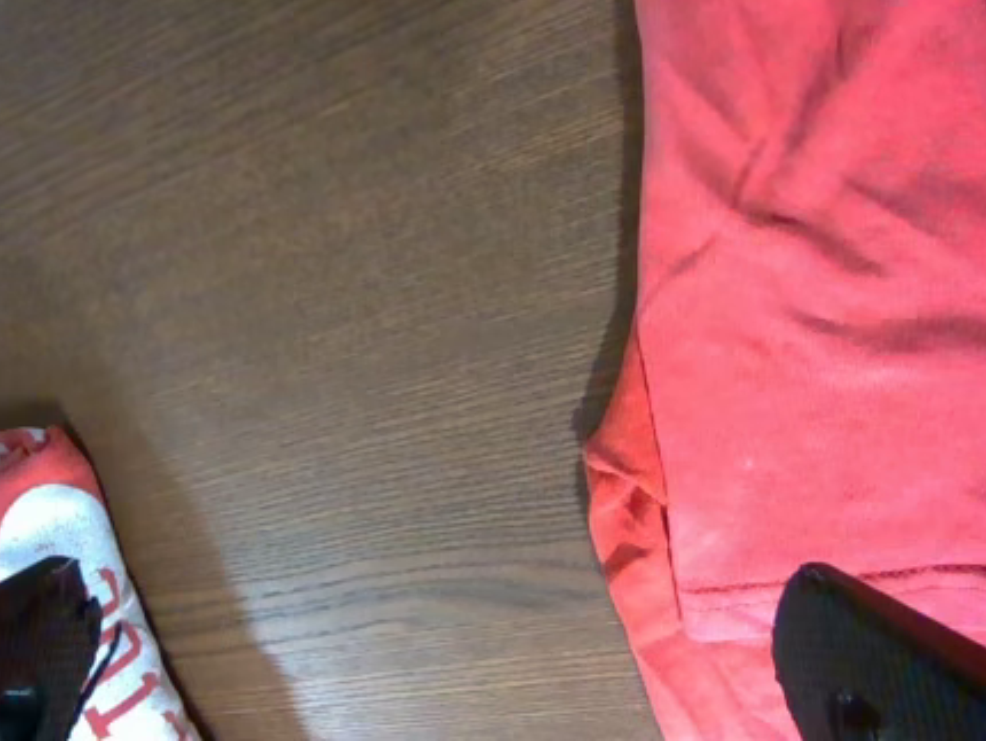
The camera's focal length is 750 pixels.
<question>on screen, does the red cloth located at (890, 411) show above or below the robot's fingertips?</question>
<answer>above</answer>
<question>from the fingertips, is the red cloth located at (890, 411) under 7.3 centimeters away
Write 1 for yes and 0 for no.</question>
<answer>0</answer>
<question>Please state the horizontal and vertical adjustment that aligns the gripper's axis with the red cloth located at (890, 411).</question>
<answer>11.8 centimeters right / 2.8 centimeters down</answer>
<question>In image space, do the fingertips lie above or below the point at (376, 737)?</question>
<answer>above</answer>
